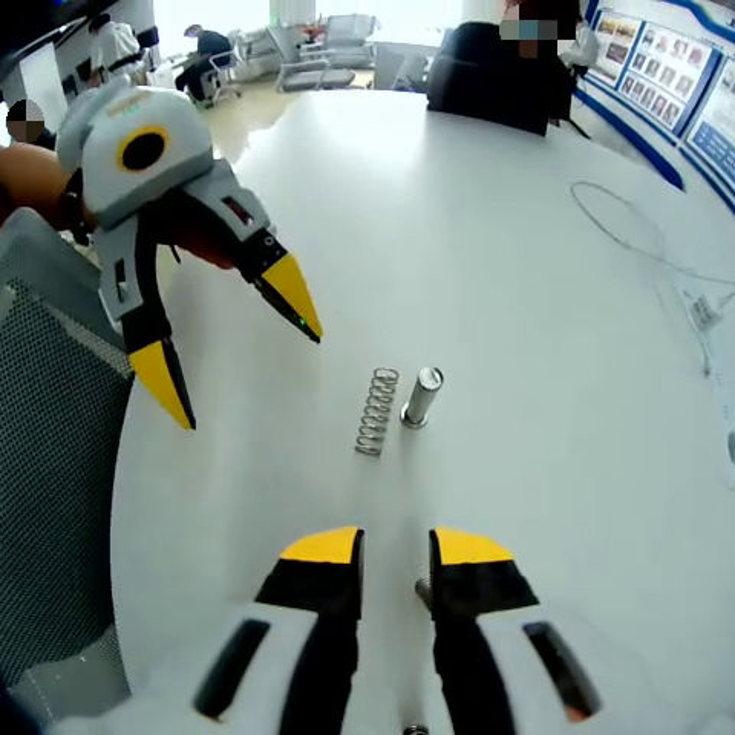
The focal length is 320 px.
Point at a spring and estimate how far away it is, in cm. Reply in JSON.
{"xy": [377, 414], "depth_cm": 19.5}
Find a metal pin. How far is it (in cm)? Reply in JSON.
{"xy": [427, 386], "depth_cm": 14.2}
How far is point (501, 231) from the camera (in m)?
0.279
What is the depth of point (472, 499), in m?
0.178
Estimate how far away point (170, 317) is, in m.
0.209
